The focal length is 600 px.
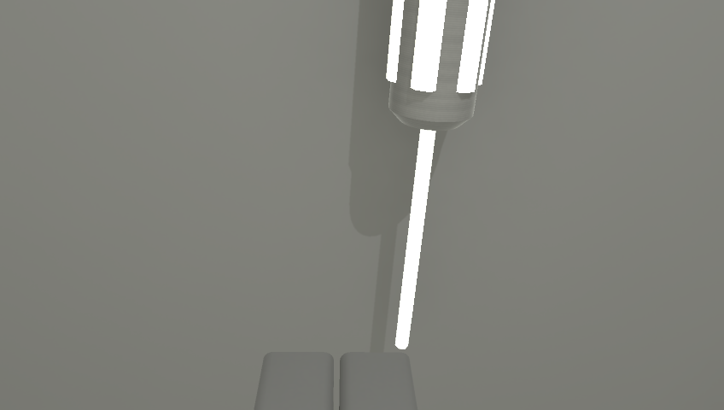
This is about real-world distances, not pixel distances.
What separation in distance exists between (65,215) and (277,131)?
0.07 meters

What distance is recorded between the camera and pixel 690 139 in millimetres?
164

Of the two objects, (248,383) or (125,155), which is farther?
(248,383)

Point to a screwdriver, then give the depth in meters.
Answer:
(432,96), 0.135 meters

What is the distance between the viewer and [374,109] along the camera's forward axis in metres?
0.16

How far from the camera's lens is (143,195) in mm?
167

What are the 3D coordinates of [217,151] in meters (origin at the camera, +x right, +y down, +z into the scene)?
(-0.039, -0.014, 0.162)

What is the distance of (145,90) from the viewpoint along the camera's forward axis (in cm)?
15.4

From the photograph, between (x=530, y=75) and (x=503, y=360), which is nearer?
(x=530, y=75)

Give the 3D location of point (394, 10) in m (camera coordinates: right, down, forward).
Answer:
(0.007, -0.044, 0.135)

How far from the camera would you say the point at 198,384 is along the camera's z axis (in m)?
0.20

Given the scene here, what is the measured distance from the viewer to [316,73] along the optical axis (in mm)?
154

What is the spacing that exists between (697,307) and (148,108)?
173 mm

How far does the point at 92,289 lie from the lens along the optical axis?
0.18 m

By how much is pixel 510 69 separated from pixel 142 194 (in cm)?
10.5

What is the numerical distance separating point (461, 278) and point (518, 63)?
2.55 inches

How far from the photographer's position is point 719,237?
177 millimetres
